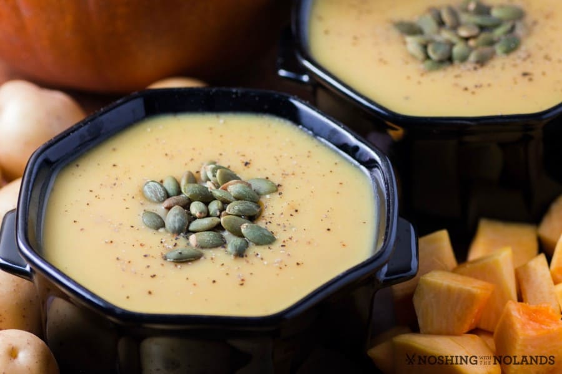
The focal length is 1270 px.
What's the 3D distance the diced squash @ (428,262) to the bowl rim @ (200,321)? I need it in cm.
Straight line: 12.0 cm.
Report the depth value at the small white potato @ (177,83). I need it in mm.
Approximately 517 mm.
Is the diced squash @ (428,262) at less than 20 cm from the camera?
No
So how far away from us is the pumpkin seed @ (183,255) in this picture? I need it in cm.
Maybe 38.7 cm.
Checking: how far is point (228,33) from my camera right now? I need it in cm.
Close to 53.3 cm.
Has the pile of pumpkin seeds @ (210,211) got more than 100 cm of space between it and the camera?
No
